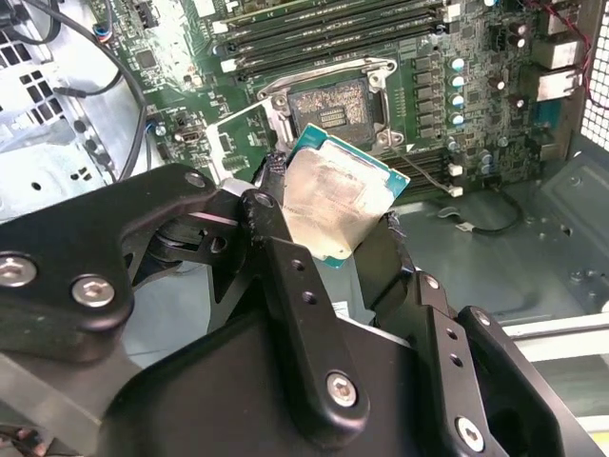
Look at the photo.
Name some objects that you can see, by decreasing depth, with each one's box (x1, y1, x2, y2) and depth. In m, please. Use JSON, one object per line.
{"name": "black cable", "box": [449, 188, 525, 237], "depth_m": 0.298}
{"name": "black cable", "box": [53, 70, 123, 98], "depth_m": 0.283}
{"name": "green motherboard", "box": [109, 0, 560, 199], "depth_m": 0.275}
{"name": "black cable", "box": [5, 0, 61, 46], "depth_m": 0.246}
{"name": "red wire", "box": [525, 0, 609, 110], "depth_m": 0.229}

